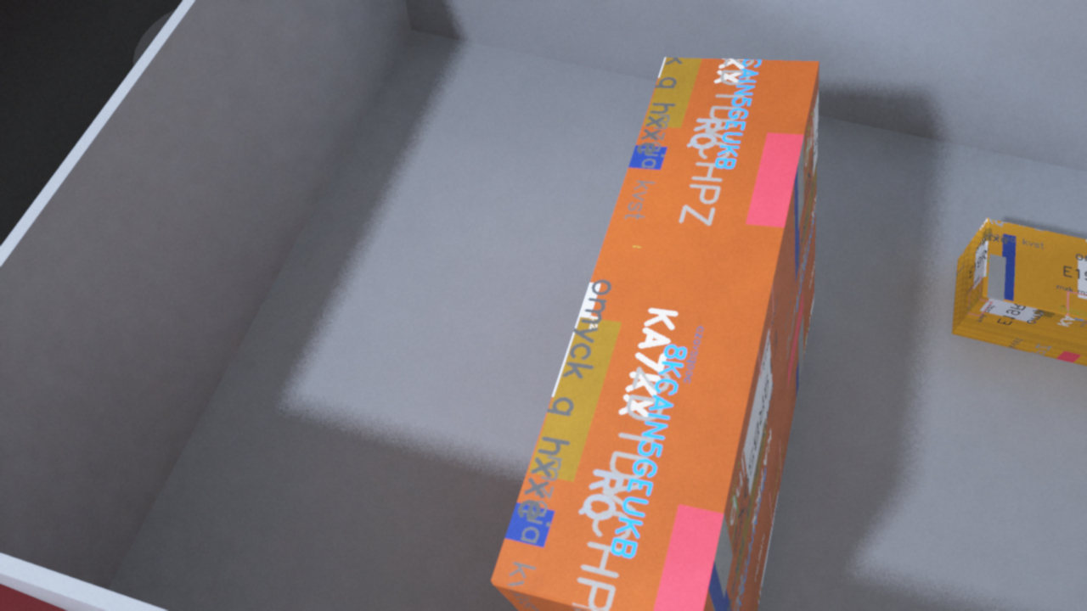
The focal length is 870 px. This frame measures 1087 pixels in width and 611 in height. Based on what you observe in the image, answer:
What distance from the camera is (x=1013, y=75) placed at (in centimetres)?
47.4

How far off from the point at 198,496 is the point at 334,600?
0.088 meters

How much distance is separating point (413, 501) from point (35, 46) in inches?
16.08

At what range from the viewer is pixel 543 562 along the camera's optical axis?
24.7 cm

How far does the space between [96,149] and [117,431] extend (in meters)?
0.128

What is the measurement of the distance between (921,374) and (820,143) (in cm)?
15.7

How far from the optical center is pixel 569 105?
1.798ft

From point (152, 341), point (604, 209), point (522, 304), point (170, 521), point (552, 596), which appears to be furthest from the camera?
point (604, 209)

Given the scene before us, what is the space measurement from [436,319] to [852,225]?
24.1 centimetres

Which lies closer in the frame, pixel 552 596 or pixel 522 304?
pixel 552 596

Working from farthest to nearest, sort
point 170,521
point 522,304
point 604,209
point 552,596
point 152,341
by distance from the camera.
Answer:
point 604,209, point 522,304, point 170,521, point 152,341, point 552,596

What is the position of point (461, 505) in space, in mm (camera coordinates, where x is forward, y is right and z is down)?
(421, -40, 96)

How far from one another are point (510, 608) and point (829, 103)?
0.347 m

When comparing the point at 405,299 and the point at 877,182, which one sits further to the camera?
the point at 877,182

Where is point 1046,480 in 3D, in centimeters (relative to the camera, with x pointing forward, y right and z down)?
(42.1, 24.3, 8.5)

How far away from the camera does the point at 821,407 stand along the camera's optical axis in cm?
44.3

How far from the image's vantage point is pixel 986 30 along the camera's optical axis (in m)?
0.456

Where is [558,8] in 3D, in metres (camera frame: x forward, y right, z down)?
(0.531, 0.009, -0.180)

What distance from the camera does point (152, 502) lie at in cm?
42.3

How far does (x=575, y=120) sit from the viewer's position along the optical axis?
54.2 cm

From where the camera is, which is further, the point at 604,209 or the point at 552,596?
the point at 604,209

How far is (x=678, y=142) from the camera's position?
12.65 inches

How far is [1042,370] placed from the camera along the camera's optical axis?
17.74 inches
